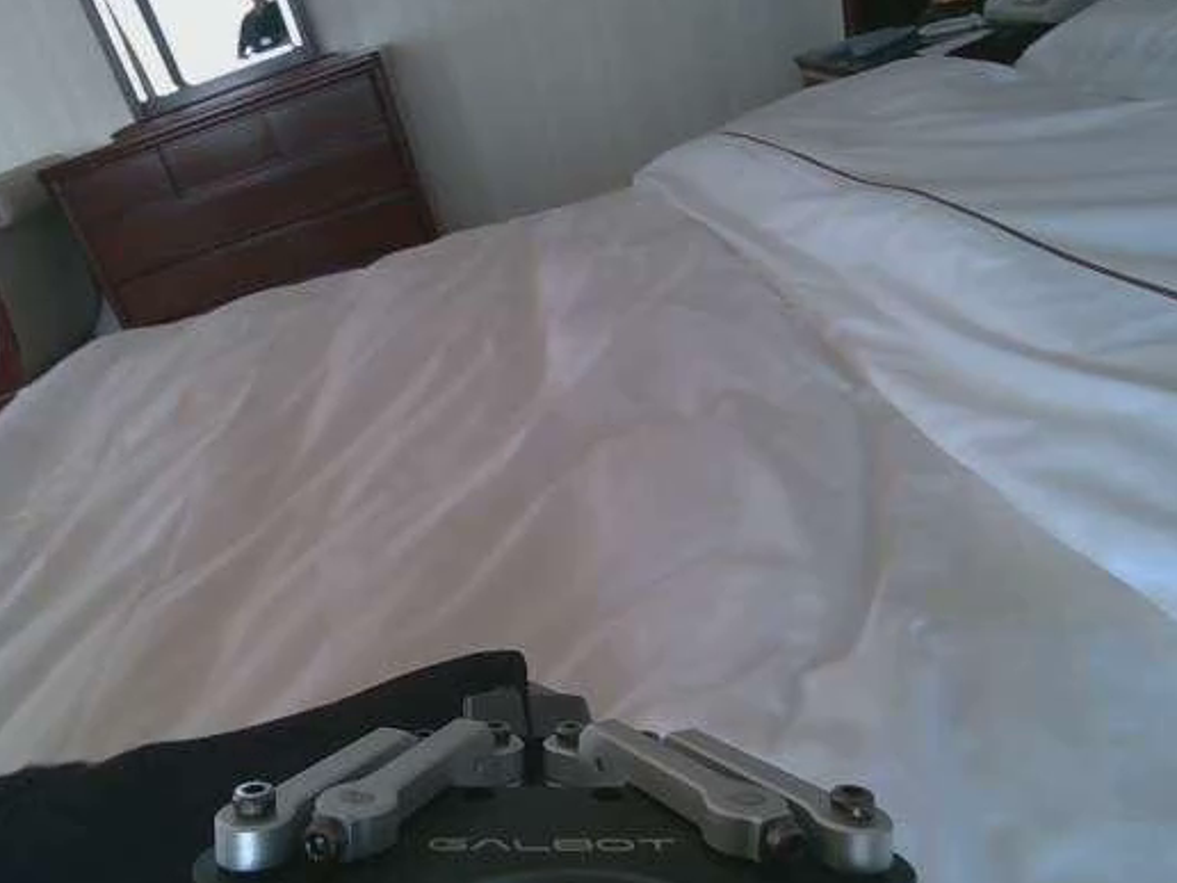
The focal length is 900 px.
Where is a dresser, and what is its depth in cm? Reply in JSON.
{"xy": [249, 179], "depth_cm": 278.2}
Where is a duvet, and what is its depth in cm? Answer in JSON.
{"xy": [514, 455], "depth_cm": 76.7}
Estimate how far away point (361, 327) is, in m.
1.193
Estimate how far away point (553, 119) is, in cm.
315.6
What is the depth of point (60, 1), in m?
2.897
